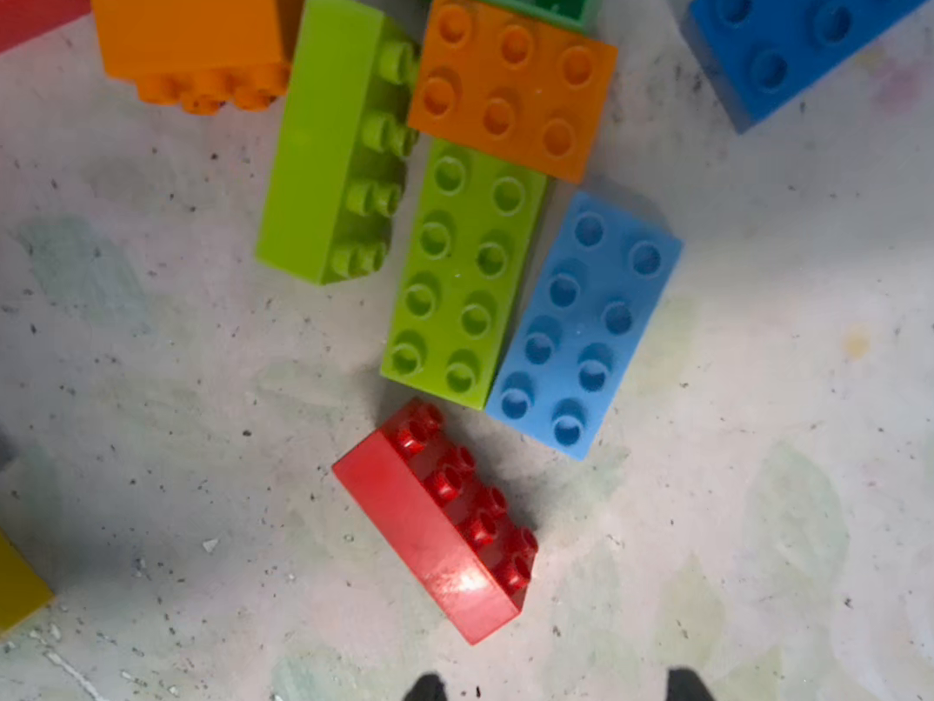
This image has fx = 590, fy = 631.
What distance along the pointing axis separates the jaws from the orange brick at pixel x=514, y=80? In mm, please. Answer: 99 mm.
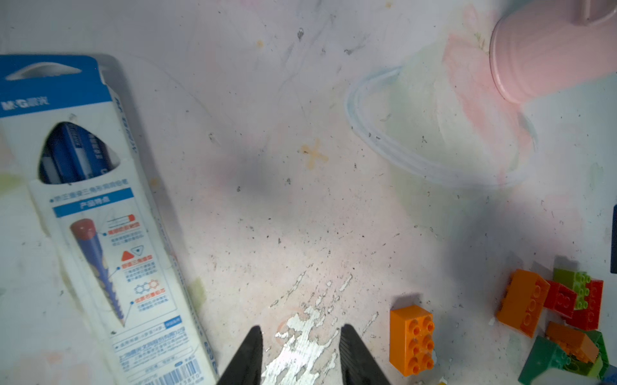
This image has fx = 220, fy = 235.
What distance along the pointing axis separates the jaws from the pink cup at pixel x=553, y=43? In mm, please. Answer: 170 mm.
